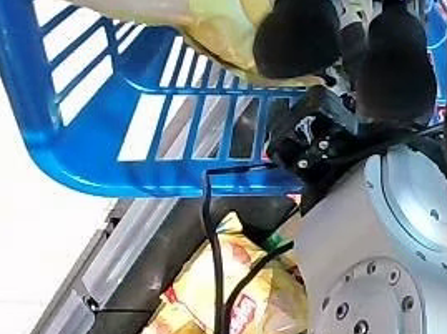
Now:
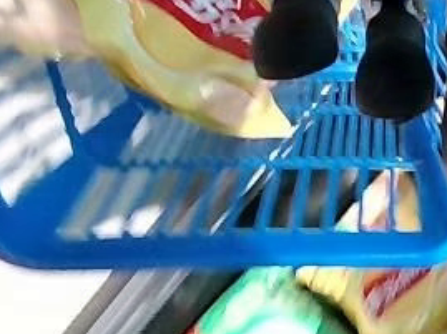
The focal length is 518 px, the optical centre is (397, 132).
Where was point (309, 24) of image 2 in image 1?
on the gripper
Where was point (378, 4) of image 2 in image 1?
on the gripper
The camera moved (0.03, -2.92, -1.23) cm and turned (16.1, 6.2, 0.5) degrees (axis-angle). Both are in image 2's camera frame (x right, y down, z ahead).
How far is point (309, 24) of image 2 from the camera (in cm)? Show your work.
Match in image 1: it moves with the camera, so can't triangulate
Depth by eye ≈ 12.0 cm
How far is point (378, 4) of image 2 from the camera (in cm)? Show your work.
Match in image 1: it moves with the camera, so can't triangulate
Depth by eye ≈ 13.5 cm
